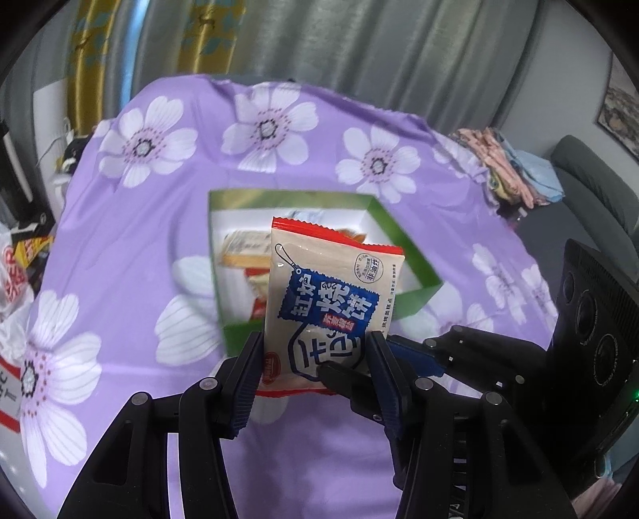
<question>Distance of pixel (268, 227) from camera < 580 millimeters?
a: Yes
b: No</question>
<answer>a</answer>
<question>Estimate the distance from the camera to pixel (302, 385).
a: 33 millimeters
b: 217 millimeters
c: 116 millimeters
d: 62 millimeters</question>
<answer>c</answer>
<question>Which is closest to the camera between pixel (516, 343) and pixel (303, 86)?
a: pixel (303, 86)
b: pixel (516, 343)</question>
<answer>b</answer>
<question>Find the difference in distance from the camera, pixel (264, 168) versus pixel (501, 318).
a: 137 millimeters
b: 43 millimeters
c: 77 millimeters</question>
<answer>a</answer>
<question>Tell me the distance from the camera to pixel (444, 294).
a: 572 millimeters
b: 388 millimeters</question>
<answer>b</answer>
